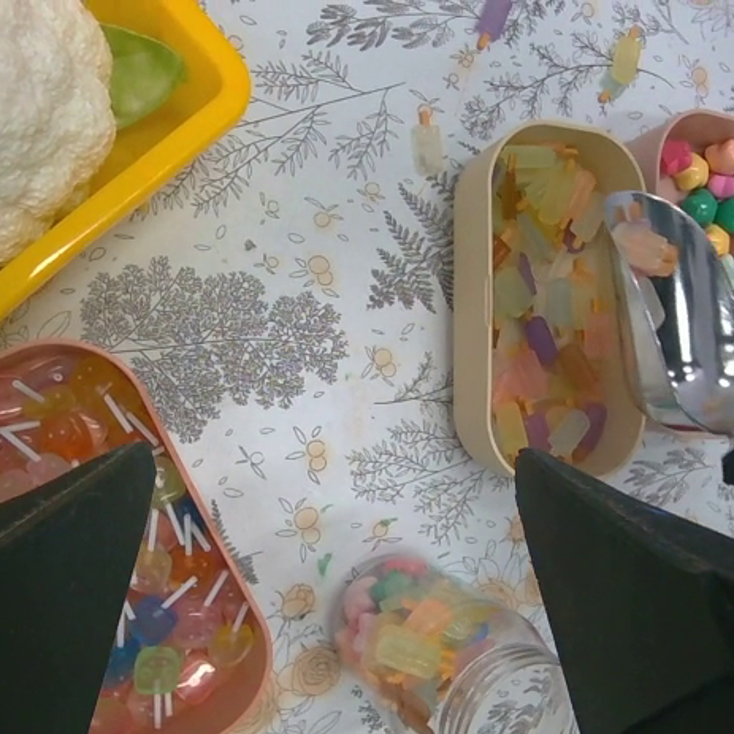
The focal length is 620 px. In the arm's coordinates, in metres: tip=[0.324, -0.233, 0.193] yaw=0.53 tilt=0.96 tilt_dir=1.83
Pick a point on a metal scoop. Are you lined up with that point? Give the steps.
Metal scoop: pixel (690, 365)
Going straight down, the gripper lands at: (215, 432)
Error right in the image ≈ 0.178 m
Error up in the image ≈ 0.030 m
Image right, in the arm's axes = (cos(yaw), sin(yaw)) = (cos(0.53), sin(0.53)) = (0.863, 0.506)
Image up, in the arm's axes = (-sin(yaw), cos(yaw)) = (-0.506, 0.863)
Move = error right · image right + error up · image up = 0.178 · (0.863, 0.506) + 0.030 · (-0.506, 0.863) = (0.138, 0.116) m
Target = tip + move = (0.324, -0.233) + (0.138, 0.116) = (0.462, -0.117) m
Length of the move = √(0.138² + 0.116²) = 0.180 m
Lined up (within 0.02 m)? 0.180 ≥ 0.02, so no
